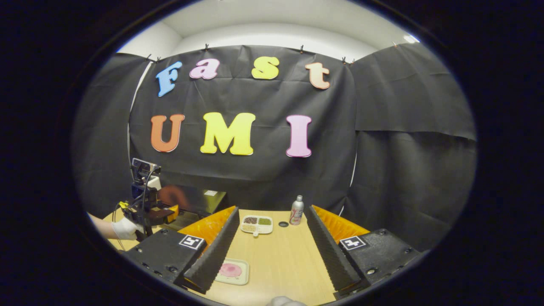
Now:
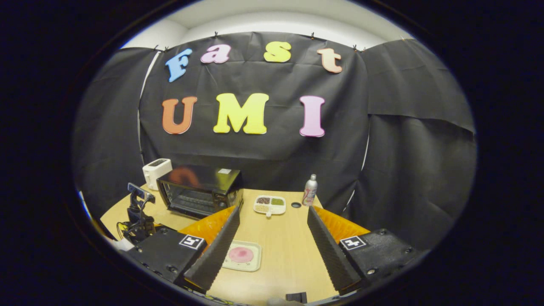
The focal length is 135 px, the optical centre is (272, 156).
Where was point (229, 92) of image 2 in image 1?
[216, 111]
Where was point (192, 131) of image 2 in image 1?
[180, 151]
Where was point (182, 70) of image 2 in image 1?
[172, 85]
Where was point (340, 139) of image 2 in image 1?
[327, 157]
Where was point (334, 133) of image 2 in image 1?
[321, 152]
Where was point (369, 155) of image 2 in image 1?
[358, 172]
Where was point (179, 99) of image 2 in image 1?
[168, 116]
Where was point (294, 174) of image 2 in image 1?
[281, 194]
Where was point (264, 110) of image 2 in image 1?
[251, 131]
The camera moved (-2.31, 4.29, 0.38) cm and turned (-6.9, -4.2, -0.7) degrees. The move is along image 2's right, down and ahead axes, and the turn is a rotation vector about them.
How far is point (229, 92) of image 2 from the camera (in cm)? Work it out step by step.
Same point in image 1: (216, 111)
Lens distortion: too large to triangulate
Depth: about 76.1 cm
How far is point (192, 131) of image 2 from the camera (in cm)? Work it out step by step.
Same point in image 1: (180, 151)
Lens distortion: too large to triangulate
Depth: about 77.6 cm
